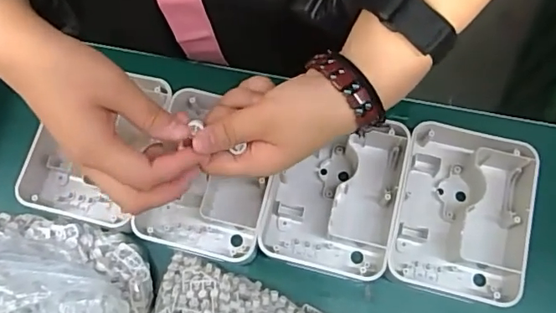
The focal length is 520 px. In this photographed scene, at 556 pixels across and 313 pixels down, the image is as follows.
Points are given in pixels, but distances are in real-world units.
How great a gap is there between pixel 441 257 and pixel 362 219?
0.07m

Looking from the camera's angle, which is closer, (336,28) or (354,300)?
(336,28)

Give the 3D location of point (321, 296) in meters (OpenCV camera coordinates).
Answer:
(0.036, 0.114, 0.423)

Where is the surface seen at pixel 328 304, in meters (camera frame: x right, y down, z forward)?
(0.041, 0.119, 0.419)

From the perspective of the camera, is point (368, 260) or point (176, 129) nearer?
point (176, 129)

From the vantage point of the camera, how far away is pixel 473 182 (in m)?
0.41

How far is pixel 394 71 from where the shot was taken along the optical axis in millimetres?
308

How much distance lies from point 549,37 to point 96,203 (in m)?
0.88

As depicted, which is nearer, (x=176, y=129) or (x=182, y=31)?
(x=176, y=129)

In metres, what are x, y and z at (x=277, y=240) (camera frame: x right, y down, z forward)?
(0.000, 0.069, 0.428)

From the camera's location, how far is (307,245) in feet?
1.39

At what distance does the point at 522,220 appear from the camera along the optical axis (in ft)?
1.29

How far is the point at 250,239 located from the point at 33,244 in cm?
16.8

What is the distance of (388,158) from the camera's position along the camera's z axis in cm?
43.9

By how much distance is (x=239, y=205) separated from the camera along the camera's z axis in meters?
0.43

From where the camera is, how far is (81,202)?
1.434 feet

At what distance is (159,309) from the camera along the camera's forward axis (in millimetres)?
388

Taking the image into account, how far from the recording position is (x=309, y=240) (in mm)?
424

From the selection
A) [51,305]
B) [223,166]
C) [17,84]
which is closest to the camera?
[17,84]

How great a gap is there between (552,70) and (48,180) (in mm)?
788

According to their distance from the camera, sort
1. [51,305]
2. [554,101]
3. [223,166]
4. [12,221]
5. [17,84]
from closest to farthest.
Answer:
[17,84]
[223,166]
[51,305]
[12,221]
[554,101]

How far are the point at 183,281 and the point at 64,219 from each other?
0.11 metres

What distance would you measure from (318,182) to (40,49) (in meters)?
0.24
